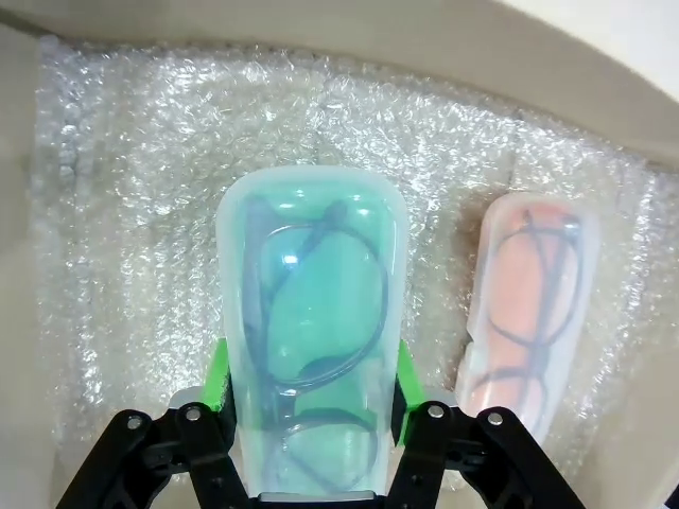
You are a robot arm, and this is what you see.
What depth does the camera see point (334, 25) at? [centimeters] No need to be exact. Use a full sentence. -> Looking through the camera, point (334, 25) is about 11 centimeters away.
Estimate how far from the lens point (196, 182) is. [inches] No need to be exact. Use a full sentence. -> The estimated depth of point (196, 182) from the camera is 6 inches.
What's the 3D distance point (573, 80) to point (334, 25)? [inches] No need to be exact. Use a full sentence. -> The segment joining point (573, 80) and point (334, 25) has a length of 3 inches.
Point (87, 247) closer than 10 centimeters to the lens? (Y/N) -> N
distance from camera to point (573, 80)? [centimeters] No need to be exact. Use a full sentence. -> Looking through the camera, point (573, 80) is about 11 centimeters away.
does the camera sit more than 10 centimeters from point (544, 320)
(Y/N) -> Y
